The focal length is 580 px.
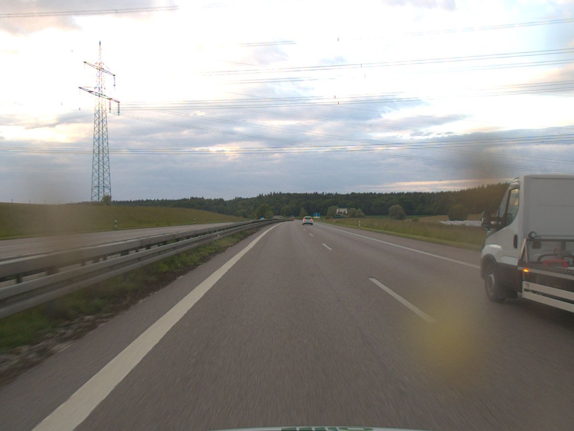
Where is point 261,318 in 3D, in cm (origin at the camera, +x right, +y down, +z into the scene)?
(-37, 144, 850)

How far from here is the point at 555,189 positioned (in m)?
8.33

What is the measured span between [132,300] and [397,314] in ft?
15.0

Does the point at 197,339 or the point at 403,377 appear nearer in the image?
the point at 403,377

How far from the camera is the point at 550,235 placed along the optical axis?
841 cm

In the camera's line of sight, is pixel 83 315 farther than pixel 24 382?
Yes

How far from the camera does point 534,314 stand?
29.5 feet

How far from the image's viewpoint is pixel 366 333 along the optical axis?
7.57 metres

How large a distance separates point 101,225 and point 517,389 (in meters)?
63.1

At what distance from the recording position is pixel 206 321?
827 cm

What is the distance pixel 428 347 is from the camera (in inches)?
267

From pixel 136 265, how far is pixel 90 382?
6504mm

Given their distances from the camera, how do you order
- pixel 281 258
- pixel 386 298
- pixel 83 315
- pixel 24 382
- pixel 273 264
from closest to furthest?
pixel 24 382, pixel 83 315, pixel 386 298, pixel 273 264, pixel 281 258

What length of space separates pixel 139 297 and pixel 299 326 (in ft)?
12.7

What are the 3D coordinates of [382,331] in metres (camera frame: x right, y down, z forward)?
(1.27, 1.46, 7.68)

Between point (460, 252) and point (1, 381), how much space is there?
22.0 metres

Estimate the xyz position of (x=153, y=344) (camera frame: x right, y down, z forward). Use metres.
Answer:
(-1.56, 1.43, 6.80)

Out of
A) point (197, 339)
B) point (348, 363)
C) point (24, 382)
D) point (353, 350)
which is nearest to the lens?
point (24, 382)

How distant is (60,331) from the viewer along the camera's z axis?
7.48 m

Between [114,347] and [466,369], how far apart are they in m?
3.85

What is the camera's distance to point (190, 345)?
681 centimetres

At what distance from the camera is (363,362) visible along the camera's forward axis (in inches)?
238

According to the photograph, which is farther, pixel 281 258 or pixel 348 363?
pixel 281 258
